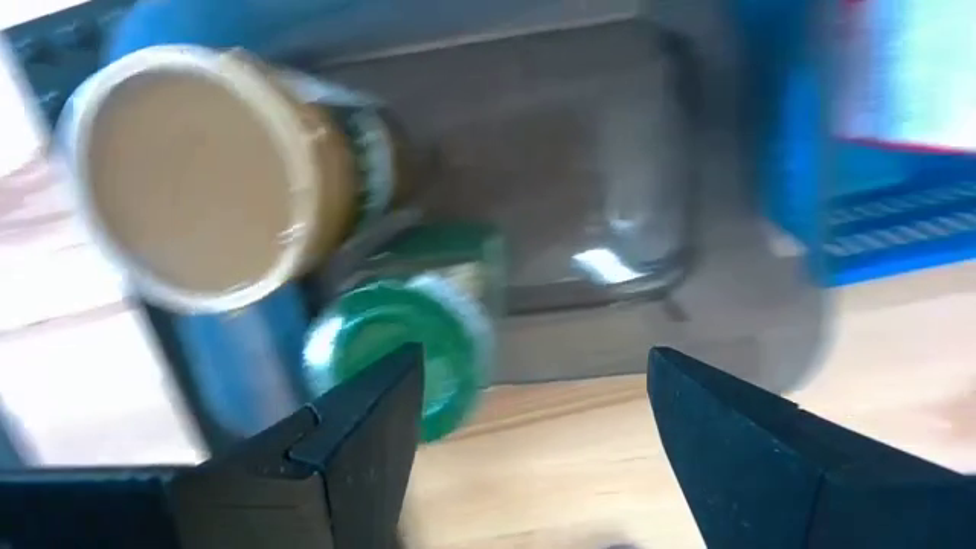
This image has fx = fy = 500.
Measured from the fingertips, the tan lid at (192, 182) is 89 millimetres away.
Lining my fingers up with the grey tray at (612, 199) takes a sideways move of 43 millimetres to the right.
With the gripper as reference, the green-capped bottle at (378, 316) sits to the left.
